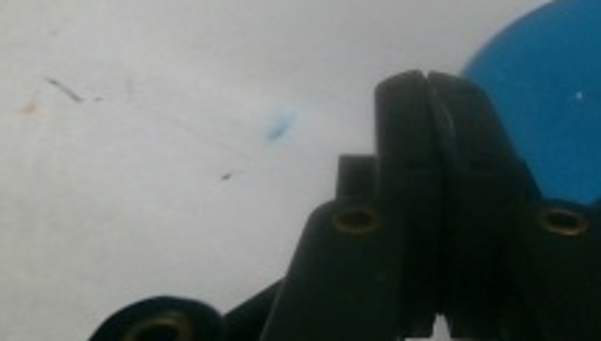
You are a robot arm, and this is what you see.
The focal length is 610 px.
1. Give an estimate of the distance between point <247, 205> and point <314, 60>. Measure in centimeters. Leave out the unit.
6.2
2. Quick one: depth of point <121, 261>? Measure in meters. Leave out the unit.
0.178
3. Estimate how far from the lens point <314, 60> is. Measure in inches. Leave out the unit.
8.4
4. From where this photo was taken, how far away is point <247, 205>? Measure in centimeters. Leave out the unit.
18.0
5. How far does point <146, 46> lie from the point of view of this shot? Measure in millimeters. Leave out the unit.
236
